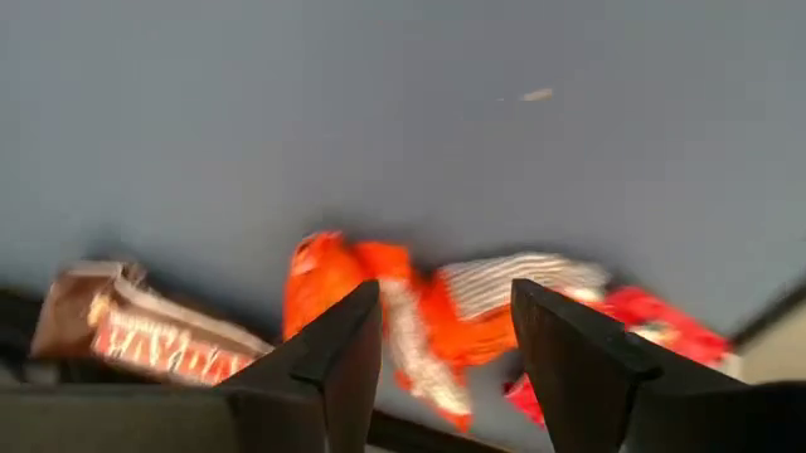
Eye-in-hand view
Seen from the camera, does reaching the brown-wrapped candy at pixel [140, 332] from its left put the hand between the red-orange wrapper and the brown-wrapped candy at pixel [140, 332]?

No

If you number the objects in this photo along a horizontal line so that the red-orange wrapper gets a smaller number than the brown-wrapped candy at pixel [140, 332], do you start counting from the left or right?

Right

